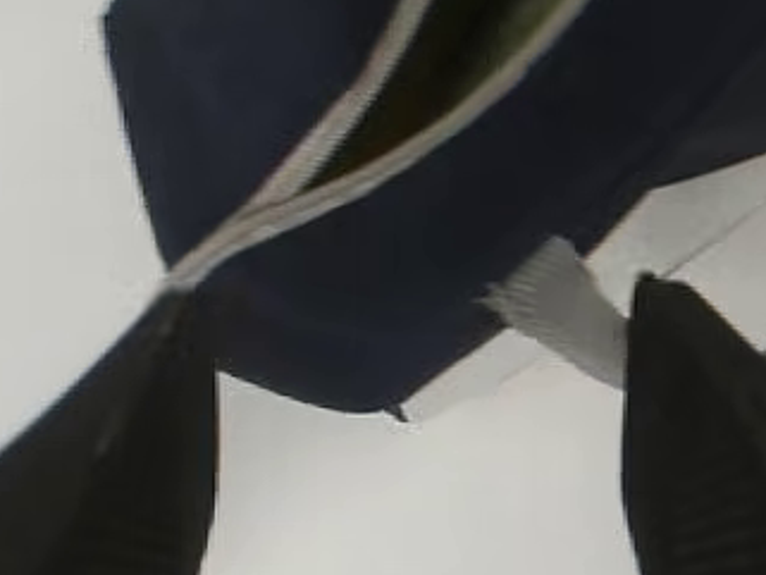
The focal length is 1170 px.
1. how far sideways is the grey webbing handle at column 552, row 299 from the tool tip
Right by 28 mm
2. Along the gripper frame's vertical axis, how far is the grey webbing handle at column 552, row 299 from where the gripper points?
Down by 54 mm
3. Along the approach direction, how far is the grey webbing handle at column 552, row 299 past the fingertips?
96 mm
